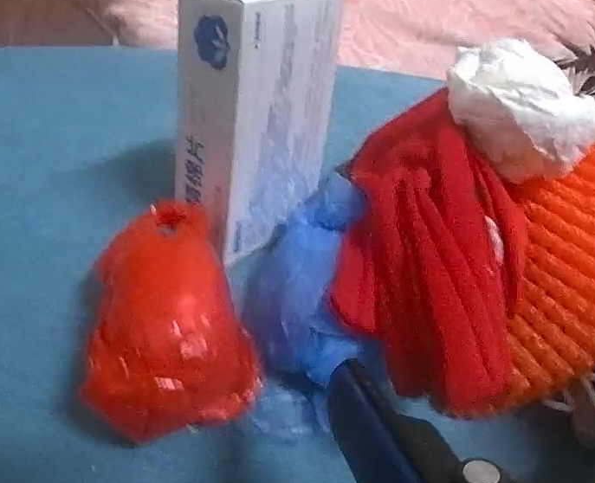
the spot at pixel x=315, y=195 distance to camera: 22.2cm
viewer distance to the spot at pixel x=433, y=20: 63.7cm
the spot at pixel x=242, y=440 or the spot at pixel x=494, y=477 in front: the spot at pixel x=494, y=477
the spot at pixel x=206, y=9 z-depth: 15.1cm
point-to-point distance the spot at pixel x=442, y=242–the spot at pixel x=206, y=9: 9.8cm
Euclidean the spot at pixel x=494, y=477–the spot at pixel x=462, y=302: 6.5cm
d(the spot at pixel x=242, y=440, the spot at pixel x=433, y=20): 62.3cm
